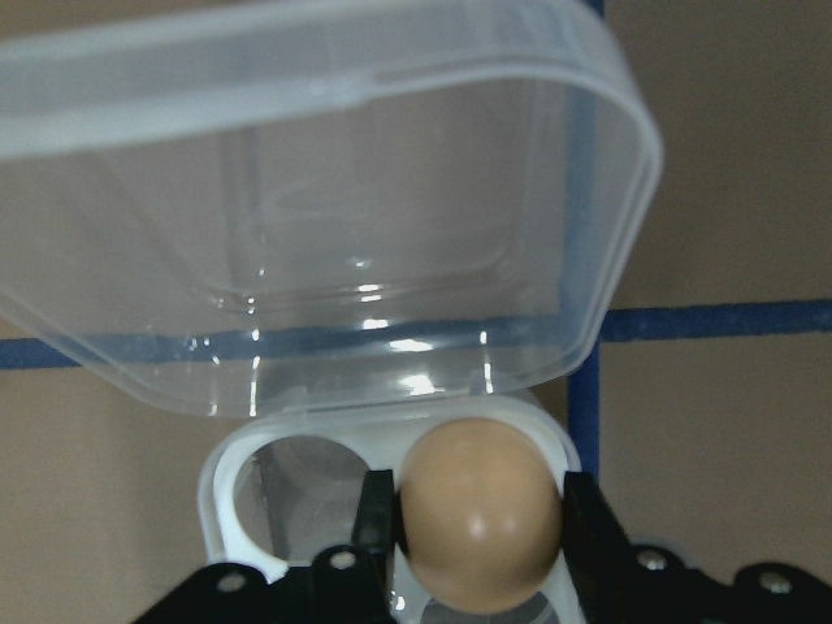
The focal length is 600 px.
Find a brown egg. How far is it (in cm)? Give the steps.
Location: (481, 514)
Edges: (402, 516), (560, 516)
Size in pixels = 560 − 402 = 158 px
Physical size ≈ 3.7 cm
Distance = focal length × physical size ÷ size in pixels = 600 × 3.7 ÷ 158 = 14.1 cm
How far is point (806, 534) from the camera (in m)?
0.195
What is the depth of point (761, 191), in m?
0.174
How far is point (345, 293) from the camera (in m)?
0.182
